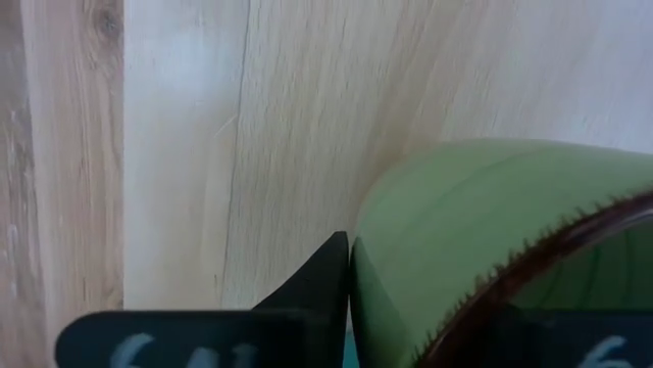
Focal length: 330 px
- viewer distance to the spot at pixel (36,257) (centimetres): 19
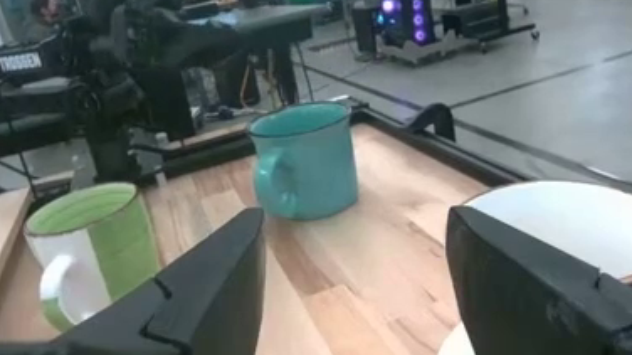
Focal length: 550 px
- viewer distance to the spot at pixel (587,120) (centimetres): 284
